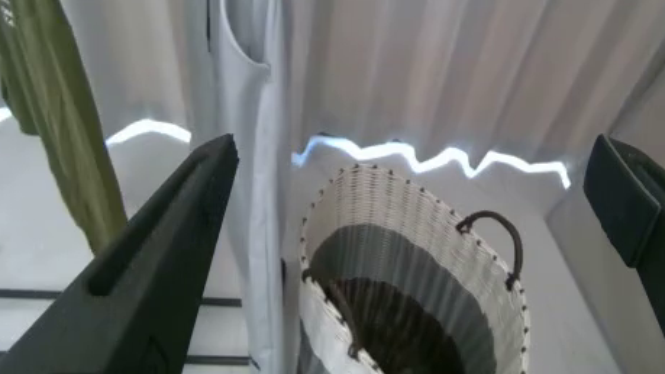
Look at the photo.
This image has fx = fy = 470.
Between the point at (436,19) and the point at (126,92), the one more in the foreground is the point at (436,19).
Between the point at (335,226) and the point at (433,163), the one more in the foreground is the point at (335,226).
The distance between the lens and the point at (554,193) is 1.60 meters.
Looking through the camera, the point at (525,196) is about 1.57 meters away.
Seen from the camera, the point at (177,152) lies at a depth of 1.49 meters.
